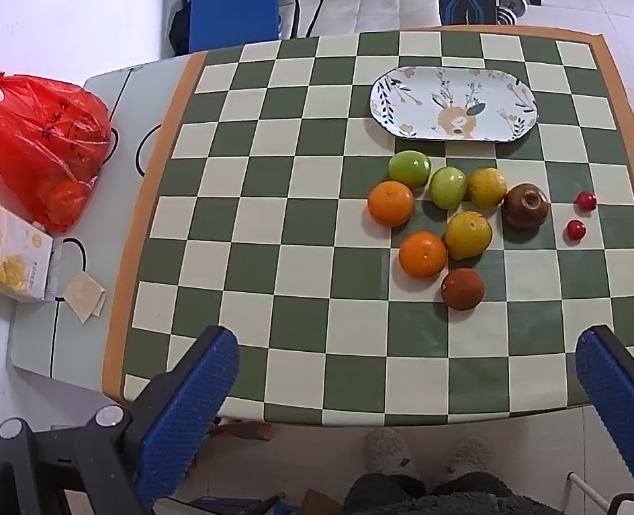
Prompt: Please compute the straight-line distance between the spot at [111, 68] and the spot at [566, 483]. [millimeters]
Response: 1824 mm

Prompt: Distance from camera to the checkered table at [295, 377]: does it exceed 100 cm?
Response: no

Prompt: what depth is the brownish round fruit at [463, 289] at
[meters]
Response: About 0.494 m.

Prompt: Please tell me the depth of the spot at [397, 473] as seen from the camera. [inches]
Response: Roughly 40.6 in.

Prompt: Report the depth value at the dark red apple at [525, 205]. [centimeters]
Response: The dark red apple at [525, 205] sits about 50.3 cm away.

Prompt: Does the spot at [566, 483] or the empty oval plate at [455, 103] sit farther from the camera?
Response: The spot at [566, 483] is further.

